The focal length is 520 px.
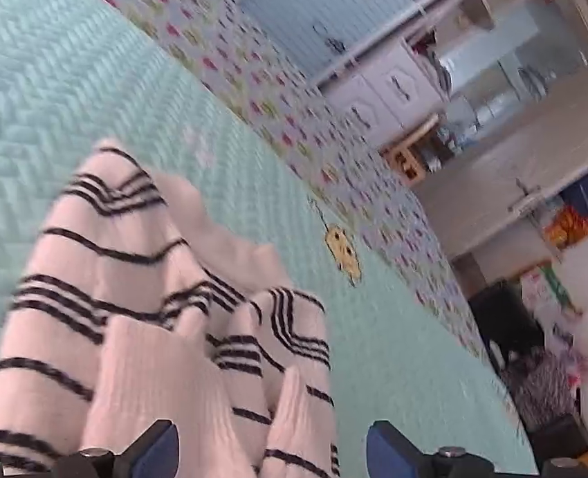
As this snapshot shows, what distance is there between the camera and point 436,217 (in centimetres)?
303.1

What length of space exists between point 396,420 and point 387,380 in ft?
0.176

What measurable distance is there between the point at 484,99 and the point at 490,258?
4.381ft

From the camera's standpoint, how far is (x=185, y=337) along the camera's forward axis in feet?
0.824

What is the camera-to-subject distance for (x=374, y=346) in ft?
1.861

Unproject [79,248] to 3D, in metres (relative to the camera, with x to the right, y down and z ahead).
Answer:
(-0.108, 0.003, 0.246)

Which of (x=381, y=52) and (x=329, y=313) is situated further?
(x=381, y=52)

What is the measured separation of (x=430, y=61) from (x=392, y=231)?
1.560 m

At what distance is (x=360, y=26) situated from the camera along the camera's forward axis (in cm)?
217.0

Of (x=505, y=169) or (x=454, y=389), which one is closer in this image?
(x=454, y=389)

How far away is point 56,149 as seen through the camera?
31.5cm

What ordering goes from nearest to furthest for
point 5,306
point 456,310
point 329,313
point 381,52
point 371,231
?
point 5,306, point 329,313, point 371,231, point 456,310, point 381,52

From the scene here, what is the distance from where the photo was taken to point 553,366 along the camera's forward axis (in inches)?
65.36

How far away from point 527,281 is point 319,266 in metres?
1.979

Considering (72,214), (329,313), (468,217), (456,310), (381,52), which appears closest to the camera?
(72,214)

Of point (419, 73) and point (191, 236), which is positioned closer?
point (191, 236)

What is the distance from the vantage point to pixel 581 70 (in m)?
3.030

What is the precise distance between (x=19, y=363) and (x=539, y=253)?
2.769m

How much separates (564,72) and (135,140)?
11.646 ft

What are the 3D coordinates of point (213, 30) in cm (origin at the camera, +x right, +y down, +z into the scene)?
(-14.4, -39.2, 89.5)

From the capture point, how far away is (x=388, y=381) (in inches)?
21.28

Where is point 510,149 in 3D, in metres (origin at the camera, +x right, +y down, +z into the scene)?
(1.339, -0.582, 2.978)

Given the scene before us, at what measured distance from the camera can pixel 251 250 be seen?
1.411ft
